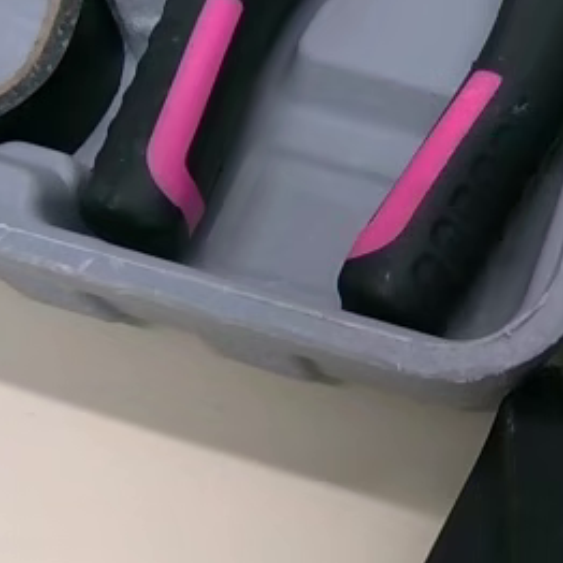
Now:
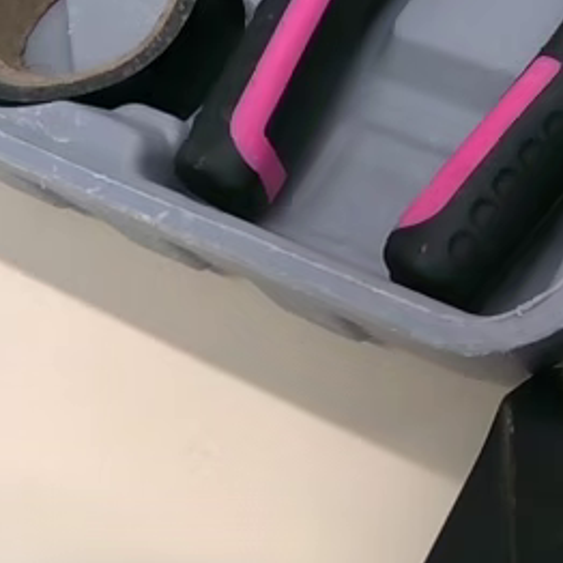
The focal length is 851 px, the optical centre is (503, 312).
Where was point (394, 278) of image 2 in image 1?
[353, 310]
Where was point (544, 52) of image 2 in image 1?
[479, 66]
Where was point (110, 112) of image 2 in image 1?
out of view
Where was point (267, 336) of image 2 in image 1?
[200, 387]
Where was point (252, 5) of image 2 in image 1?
[140, 28]
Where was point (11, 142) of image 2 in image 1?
out of view
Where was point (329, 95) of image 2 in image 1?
[241, 122]
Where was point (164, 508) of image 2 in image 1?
out of view
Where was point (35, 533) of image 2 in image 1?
out of view
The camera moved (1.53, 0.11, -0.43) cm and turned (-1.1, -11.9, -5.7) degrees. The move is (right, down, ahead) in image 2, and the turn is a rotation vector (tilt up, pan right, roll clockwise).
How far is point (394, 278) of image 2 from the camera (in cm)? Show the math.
In image 1: (353, 310)
Lens distortion: small
With the camera's turn undone = (353, 310) rotated by (1.1, 11.9, 5.7) degrees = (533, 288)
Disparity in x = 533 − 394 = 139 px
Pixels from centre = 533 − 503 = 30 px
Depth = (focal length × move right − pixels from centre × move ahead) ÷ disparity = (851 × 1.53 − 30 × (-0.43)) ÷ 139 = (1302.03 − (-12.9)) ÷ 139 = 1314.93 ÷ 139 = 9.5 cm
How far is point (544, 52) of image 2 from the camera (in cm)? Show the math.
In image 1: (479, 66)
Lens distortion: small
With the camera's turn undone = (479, 66) rotated by (1.1, 11.9, 5.7) degrees = (684, 51)
Disparity in x = 684 − 544 = 140 px
Pixels from centre = 684 − 503 = 181 px
Depth = (focal length × move right − pixels from centre × move ahead) ÷ disparity = (851 × 1.53 − 181 × (-0.43)) ÷ 140 = (1302.03 − (-77.83)) ÷ 140 = 1379.86 ÷ 140 = 9.9 cm
